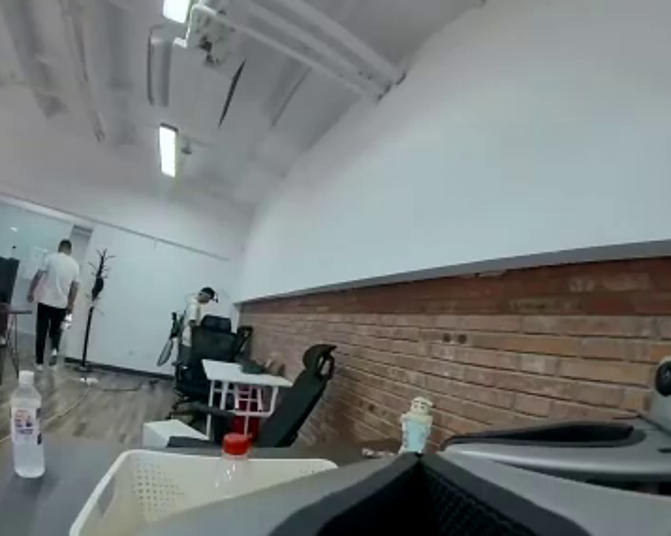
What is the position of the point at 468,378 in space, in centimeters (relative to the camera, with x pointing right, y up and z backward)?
(42.9, -36.3, -81.4)

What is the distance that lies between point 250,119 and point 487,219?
308.9cm

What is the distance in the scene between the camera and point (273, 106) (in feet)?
9.34

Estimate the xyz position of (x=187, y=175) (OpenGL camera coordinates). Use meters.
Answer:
(-2.490, 1.548, -4.724)

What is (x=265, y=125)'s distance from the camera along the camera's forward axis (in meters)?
3.14

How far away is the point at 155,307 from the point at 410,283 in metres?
4.46

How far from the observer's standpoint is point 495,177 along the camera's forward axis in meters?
0.82

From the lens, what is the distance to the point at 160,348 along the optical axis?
4240mm

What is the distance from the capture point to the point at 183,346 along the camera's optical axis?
12.222 ft

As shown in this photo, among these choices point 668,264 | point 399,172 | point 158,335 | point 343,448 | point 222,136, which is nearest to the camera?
point 668,264

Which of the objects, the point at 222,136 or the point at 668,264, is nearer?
the point at 668,264

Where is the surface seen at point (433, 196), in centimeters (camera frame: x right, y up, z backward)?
(36.9, 28.9, -106.5)

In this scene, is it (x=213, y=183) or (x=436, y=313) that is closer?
(x=436, y=313)

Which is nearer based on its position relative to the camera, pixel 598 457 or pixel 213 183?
pixel 598 457

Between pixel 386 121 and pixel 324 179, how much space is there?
76.4cm

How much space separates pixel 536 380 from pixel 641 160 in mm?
648

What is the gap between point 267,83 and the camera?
102.14 inches

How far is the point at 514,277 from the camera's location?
0.78 meters

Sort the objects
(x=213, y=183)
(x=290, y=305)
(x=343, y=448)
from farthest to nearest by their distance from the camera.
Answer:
(x=213, y=183), (x=290, y=305), (x=343, y=448)

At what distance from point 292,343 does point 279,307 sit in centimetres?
65.4

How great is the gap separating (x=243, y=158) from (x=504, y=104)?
141.79 inches

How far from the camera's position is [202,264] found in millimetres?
4802

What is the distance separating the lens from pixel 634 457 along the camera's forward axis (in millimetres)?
49
